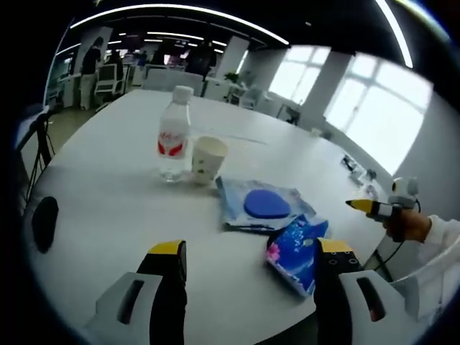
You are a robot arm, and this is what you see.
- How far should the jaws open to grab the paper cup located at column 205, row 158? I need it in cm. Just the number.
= 5.5
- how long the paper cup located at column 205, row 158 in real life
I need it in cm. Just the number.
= 9.6
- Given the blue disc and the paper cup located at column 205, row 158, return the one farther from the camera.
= blue disc
